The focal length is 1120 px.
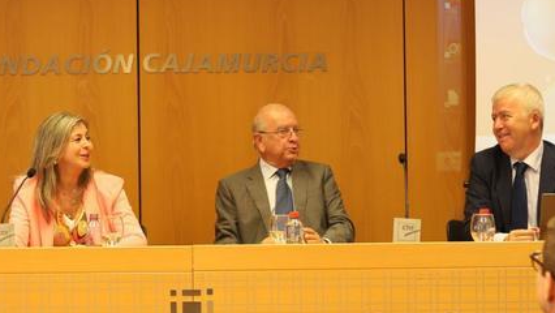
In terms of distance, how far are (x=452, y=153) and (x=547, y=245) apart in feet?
10.6

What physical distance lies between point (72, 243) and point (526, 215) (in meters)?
1.81

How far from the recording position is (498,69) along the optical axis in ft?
17.5

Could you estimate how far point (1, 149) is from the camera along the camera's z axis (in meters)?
5.39

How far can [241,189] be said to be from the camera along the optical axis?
4783 mm

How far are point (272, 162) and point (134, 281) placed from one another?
4.49 feet

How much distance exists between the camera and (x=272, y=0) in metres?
5.46

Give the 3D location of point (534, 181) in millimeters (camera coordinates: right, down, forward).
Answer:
(1029, 101, 4611)

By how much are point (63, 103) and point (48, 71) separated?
6.8 inches

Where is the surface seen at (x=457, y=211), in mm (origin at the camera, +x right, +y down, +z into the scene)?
(870, 267, 5531)

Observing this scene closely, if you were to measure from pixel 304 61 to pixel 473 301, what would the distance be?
6.86ft

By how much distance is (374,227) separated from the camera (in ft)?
18.2

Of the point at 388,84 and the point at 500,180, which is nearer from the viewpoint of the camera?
the point at 500,180

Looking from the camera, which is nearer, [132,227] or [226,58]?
[132,227]

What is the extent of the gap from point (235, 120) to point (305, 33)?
546mm

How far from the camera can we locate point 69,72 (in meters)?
5.40

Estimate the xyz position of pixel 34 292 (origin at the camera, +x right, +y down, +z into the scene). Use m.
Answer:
(-0.78, 0.44, 3.59)

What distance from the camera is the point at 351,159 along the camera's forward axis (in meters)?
5.52

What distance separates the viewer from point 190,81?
17.9 feet

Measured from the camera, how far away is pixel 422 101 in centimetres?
552

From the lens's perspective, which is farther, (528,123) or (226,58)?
(226,58)
